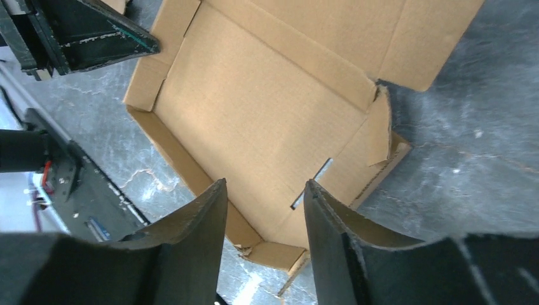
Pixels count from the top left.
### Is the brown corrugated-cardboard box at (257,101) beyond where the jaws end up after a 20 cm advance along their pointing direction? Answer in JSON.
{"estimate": false}

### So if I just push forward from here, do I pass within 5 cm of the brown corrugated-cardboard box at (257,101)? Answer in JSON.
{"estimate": true}

